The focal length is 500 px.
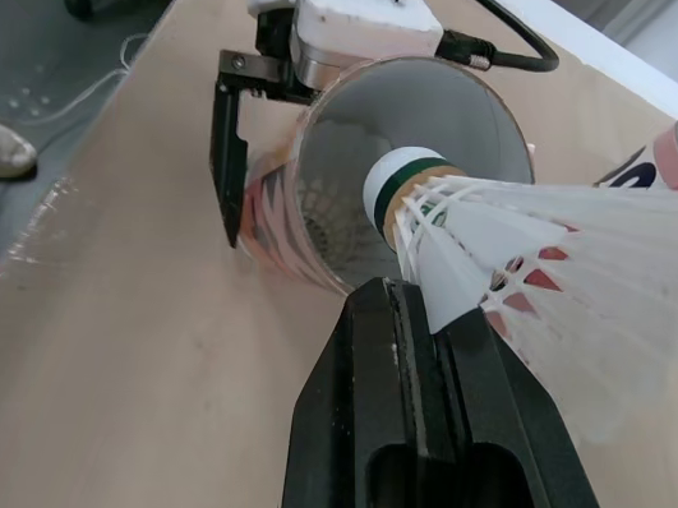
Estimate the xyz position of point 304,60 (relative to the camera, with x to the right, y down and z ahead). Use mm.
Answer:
(-12, -68, 174)

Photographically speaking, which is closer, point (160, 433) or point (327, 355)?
point (327, 355)

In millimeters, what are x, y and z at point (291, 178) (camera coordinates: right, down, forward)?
(-12, -20, 133)

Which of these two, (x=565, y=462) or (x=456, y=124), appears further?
(x=456, y=124)

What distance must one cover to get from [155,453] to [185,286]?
75 mm

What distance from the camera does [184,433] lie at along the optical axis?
207 millimetres

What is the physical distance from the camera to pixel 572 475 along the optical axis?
5.6cm

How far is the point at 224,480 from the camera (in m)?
0.20

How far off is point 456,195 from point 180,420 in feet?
0.54

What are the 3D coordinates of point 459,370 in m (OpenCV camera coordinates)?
(0.016, 0.015, 0.064)

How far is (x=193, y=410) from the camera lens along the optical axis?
0.21m

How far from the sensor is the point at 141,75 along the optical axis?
298mm

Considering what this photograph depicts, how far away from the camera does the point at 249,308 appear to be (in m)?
0.25

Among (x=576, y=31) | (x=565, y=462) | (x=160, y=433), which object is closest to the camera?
(x=565, y=462)

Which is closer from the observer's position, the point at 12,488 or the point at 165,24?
the point at 12,488

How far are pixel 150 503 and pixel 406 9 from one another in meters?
0.20

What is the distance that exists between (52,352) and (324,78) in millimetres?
153

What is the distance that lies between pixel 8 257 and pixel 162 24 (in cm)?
18.7

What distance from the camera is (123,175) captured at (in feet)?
0.85

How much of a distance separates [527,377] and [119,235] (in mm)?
221

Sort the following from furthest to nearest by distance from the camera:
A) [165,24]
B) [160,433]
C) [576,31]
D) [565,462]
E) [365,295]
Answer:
[576,31], [165,24], [160,433], [365,295], [565,462]

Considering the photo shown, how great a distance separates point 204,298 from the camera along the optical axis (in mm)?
240

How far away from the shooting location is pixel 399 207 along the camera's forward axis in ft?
0.38
